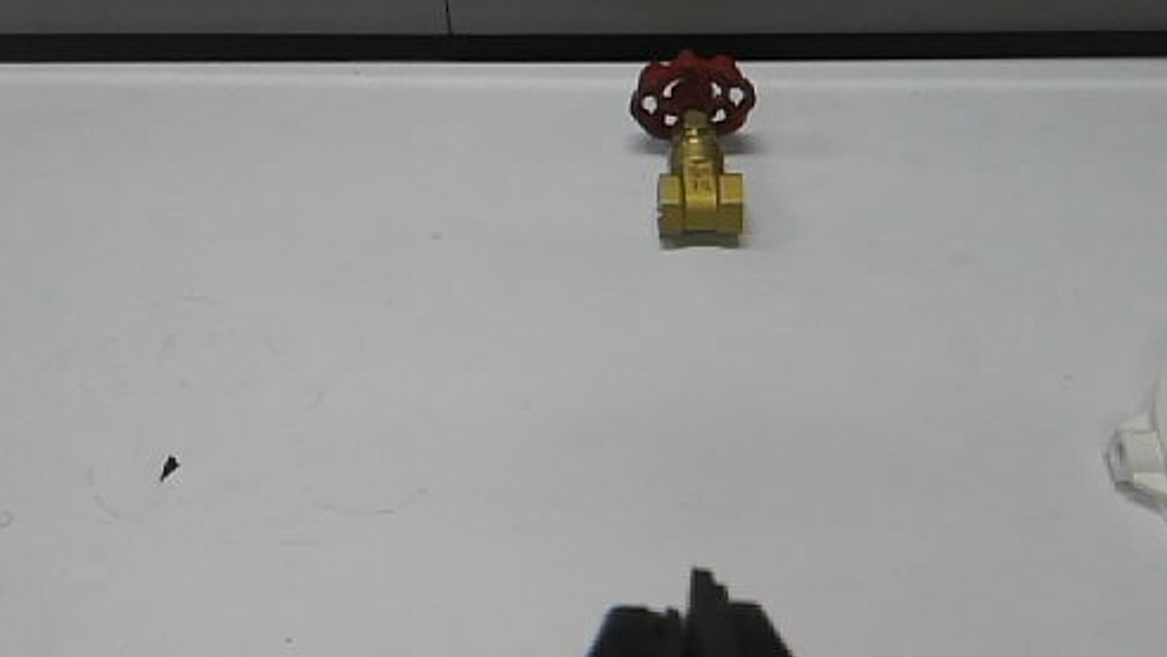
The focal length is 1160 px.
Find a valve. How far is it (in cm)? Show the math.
Position in the image: (691, 100)
Endpoints: (693, 53), (693, 231)
Size in the image = 231 - 53 = 178 px
Real size ≈ 7.4 cm
Distance = focal length · real size / size in the image = 1160 · 7.4 / 178 = 48.2 cm
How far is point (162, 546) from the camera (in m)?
0.38
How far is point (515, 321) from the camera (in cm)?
44.1
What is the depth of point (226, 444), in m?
0.40
